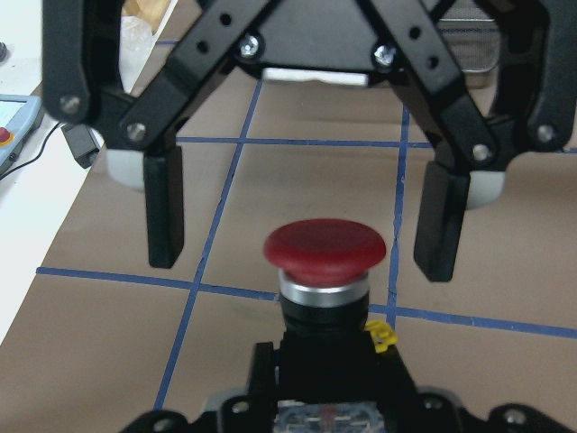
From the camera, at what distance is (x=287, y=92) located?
2.200 ft

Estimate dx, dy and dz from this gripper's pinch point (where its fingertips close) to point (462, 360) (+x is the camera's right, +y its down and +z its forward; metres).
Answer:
(0.163, 0.087, 0.265)

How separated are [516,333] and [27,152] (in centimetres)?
82.6

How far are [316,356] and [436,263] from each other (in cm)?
5.5

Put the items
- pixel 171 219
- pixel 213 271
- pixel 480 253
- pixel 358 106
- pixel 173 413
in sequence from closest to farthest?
1. pixel 173 413
2. pixel 171 219
3. pixel 480 253
4. pixel 213 271
5. pixel 358 106

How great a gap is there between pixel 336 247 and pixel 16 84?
101.1 cm

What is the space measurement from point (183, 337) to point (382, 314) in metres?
0.232

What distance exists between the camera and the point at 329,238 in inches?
5.37

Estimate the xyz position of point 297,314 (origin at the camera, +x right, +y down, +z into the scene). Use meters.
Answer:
(0.002, 0.031, 0.135)

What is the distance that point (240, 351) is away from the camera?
47.0cm

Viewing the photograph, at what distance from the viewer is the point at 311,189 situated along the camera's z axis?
0.566 metres

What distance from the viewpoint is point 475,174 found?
13.2 centimetres

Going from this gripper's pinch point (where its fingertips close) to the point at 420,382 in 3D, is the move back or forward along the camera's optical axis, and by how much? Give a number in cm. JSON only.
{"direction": "forward", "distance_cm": 26.2}

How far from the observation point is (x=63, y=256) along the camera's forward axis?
0.582m

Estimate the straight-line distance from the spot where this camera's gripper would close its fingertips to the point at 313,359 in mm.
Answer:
27

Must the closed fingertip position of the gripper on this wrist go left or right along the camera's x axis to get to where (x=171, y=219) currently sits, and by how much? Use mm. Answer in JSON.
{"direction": "left", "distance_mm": 51}

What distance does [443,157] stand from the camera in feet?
0.456

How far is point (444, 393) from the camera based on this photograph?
116 millimetres

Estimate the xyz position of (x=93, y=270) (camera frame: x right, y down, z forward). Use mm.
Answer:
(-266, 70, 563)

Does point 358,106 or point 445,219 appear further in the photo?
point 358,106

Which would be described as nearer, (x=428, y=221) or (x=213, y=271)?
(x=428, y=221)

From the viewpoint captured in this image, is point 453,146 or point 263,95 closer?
point 453,146

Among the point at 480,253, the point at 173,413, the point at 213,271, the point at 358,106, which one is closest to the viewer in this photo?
the point at 173,413

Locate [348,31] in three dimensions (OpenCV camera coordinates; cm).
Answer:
(1.6, -5.1, 11.4)

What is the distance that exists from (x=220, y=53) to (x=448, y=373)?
40.9 cm

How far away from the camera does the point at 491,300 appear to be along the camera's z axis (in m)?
0.451

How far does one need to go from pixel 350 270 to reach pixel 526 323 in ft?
1.288
